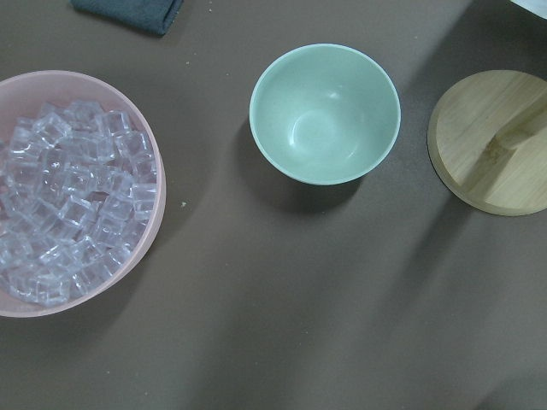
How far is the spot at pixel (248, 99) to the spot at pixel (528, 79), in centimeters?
28.8 cm.

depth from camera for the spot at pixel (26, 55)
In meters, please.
0.443 m.

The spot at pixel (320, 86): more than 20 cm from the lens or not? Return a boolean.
True

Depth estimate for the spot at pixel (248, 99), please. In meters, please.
0.421 m.

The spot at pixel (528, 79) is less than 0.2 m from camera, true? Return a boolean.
False

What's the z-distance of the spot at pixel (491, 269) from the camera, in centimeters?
37.5 cm.

